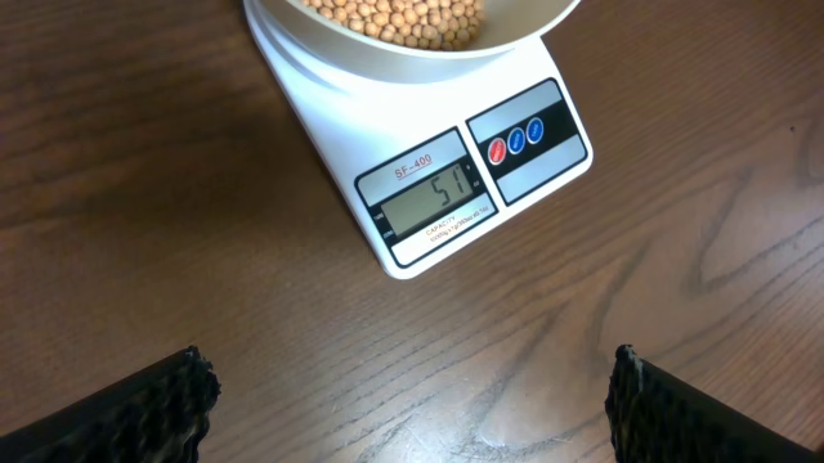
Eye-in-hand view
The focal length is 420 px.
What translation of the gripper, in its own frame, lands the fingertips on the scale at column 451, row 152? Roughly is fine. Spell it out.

one inch right, zero inches up and six inches forward

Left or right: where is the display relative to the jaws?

right

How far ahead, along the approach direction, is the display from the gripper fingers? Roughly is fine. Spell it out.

six inches

